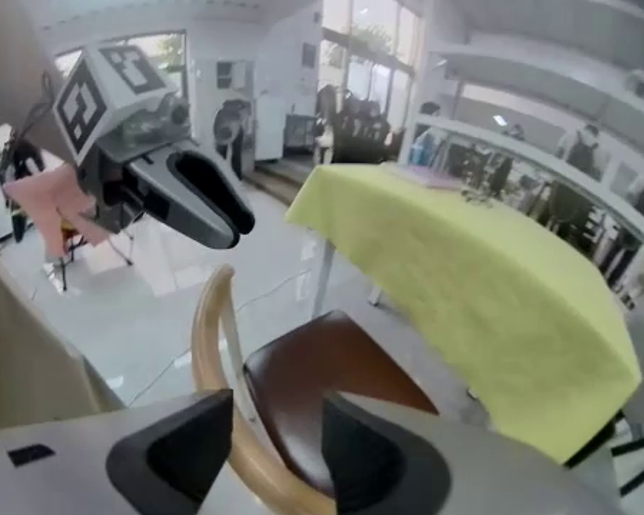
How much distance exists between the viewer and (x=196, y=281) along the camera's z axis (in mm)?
1255

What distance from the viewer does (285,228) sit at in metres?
2.029

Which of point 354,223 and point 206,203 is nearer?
point 206,203

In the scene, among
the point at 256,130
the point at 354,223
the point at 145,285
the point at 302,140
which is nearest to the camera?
the point at 354,223

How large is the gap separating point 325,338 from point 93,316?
54.49 inches

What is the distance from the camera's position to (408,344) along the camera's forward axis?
3.557 ft

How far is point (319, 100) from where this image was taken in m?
4.070

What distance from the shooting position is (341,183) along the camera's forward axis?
53.7 centimetres

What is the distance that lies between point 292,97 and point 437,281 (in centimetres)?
456.5

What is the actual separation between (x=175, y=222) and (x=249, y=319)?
41.35 inches

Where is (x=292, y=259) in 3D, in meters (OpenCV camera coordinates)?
(-0.215, 0.014, 1.609)

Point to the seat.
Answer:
(347,351)

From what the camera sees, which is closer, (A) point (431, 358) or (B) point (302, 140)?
(A) point (431, 358)

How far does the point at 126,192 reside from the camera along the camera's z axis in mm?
126

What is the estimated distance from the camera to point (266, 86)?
9.943 ft

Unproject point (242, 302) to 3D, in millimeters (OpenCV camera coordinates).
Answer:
(-459, 261, 1184)

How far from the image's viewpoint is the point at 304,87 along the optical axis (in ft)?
12.250

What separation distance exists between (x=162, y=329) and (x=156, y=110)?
3.725ft
